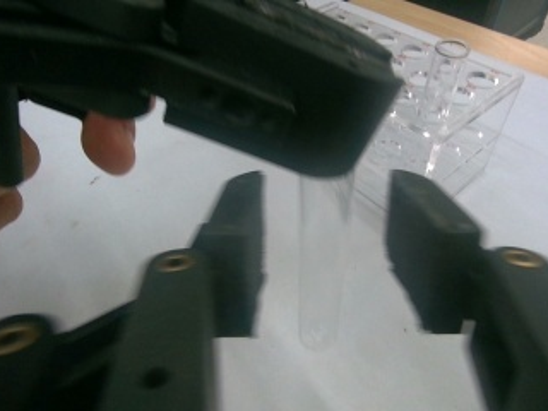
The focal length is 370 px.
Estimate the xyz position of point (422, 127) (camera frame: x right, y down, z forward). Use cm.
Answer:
(7.5, -3.9, 18.3)

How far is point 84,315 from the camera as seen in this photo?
20.8cm

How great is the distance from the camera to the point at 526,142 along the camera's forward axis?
26.9cm

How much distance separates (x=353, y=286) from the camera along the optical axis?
20.5cm

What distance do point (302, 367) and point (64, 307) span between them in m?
0.136

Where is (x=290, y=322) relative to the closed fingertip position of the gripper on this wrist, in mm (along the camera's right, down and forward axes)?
(-8, 55, 83)

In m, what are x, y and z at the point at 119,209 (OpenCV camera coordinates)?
(-0.104, 0.003, 0.259)

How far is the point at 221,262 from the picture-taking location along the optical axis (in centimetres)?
7.7

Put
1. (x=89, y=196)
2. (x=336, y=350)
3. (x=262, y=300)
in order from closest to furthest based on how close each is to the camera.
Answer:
1. (x=336, y=350)
2. (x=262, y=300)
3. (x=89, y=196)

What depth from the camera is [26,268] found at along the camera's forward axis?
233 millimetres

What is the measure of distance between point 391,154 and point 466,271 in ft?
0.503

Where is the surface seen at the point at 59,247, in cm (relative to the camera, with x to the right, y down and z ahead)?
(-13.4, 2.6, 24.2)

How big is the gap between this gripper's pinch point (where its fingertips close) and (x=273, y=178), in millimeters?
160

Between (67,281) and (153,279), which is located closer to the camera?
(153,279)

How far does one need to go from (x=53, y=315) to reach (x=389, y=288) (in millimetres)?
184

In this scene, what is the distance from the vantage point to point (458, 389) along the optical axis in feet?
0.540

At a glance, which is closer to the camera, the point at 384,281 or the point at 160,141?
the point at 384,281

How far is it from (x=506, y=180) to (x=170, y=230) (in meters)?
0.228

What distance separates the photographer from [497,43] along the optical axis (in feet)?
1.347

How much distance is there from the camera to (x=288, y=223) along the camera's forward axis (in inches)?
9.42

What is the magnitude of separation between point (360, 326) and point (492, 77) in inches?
6.26

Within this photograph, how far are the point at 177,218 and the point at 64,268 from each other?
71 millimetres

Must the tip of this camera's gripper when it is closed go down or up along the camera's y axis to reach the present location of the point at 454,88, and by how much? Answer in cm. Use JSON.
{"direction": "up", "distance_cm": 7.2}

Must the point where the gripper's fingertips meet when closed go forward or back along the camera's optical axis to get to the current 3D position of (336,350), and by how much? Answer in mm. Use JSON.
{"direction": "forward", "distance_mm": 71}

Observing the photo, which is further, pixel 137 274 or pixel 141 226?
pixel 141 226

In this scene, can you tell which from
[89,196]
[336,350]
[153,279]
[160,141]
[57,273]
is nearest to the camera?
[153,279]

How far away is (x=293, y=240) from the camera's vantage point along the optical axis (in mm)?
229
